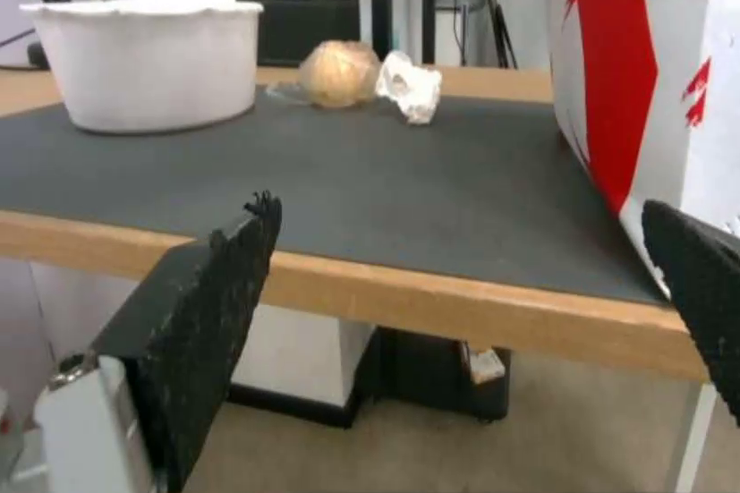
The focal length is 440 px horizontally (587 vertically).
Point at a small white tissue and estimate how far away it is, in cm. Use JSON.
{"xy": [410, 85], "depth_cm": 49.0}
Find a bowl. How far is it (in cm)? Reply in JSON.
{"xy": [139, 67], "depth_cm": 41.1}
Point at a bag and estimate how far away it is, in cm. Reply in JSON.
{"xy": [702, 4], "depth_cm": 18.5}
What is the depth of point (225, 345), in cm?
9.2
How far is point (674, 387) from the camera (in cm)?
134.5
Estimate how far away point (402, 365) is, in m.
1.35
